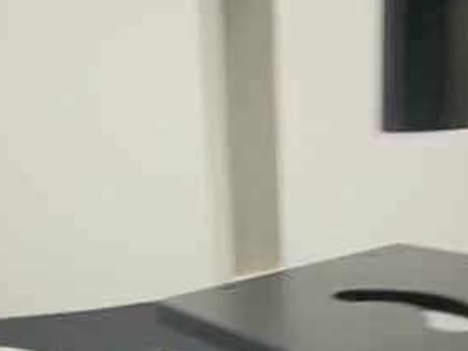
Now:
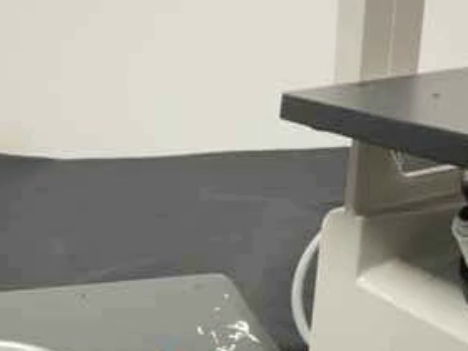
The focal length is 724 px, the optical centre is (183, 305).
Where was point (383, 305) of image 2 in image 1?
out of view
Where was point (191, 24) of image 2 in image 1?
[110, 191]
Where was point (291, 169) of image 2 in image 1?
hidden
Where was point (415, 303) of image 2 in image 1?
out of view
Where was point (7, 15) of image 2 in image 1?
out of view
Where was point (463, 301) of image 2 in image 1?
out of view
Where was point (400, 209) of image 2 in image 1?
out of view
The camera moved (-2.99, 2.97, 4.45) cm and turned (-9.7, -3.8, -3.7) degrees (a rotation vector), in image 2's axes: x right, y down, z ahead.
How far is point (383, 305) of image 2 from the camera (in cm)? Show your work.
Match in image 1: out of view, so can't triangulate
Depth ≈ 34.5 cm
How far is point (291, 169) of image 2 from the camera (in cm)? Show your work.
Match in image 1: hidden, so can't triangulate
Depth ≈ 94.0 cm
